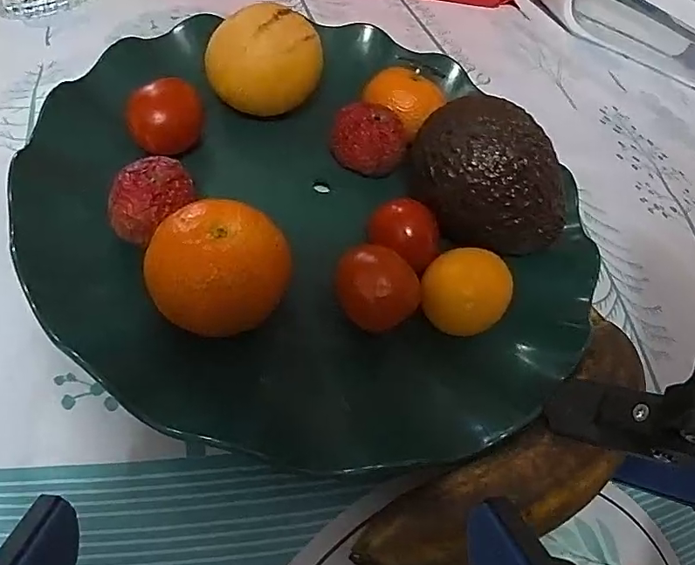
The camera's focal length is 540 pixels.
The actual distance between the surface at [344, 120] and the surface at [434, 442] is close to 13.6 centimeters.
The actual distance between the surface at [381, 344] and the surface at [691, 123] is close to 42.7 centimeters.
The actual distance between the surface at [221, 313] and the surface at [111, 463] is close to 5.9 centimeters.
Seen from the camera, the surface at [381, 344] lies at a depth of 18.9 centimeters.
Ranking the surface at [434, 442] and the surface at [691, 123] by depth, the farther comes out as the surface at [691, 123].
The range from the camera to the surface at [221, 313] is 15.4 centimeters.
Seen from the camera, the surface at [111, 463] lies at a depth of 14.8 centimeters.
